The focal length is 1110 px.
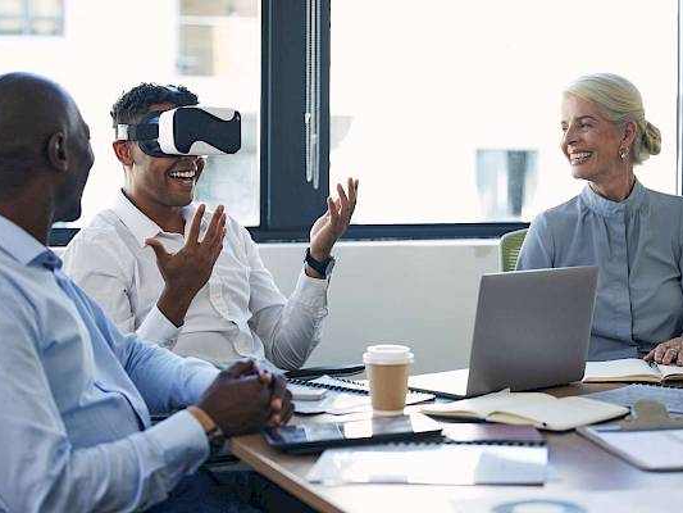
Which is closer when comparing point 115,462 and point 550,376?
point 115,462

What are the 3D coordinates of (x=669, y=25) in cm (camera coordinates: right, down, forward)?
(119, -84, 402)

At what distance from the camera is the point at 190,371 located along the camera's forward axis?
2022 millimetres

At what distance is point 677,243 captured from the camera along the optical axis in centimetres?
286

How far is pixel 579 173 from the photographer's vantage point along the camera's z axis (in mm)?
2993

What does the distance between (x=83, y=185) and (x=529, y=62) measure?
2.38 metres

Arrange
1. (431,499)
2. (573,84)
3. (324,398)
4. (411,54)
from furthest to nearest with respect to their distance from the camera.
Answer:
(411,54) > (573,84) > (324,398) > (431,499)

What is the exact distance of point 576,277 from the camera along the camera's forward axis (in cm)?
215

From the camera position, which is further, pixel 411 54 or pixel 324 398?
pixel 411 54

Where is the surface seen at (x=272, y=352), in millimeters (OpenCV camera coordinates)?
(-176, 242, 2806)

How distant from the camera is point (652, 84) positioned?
402 centimetres

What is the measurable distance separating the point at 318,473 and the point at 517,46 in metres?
2.58

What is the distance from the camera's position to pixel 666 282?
9.30 ft

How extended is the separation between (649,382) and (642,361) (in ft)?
0.76

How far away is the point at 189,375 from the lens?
2011 mm

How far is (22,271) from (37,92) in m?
0.28

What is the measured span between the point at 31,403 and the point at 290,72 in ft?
7.28

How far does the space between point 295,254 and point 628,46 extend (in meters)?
1.50

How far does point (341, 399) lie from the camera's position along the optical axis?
2.06 metres

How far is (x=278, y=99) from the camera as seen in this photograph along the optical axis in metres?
3.51

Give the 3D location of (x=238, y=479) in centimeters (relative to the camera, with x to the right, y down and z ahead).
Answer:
(-21, 46, 229)

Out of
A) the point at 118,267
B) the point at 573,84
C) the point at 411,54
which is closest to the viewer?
the point at 118,267

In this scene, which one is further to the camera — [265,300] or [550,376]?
[265,300]
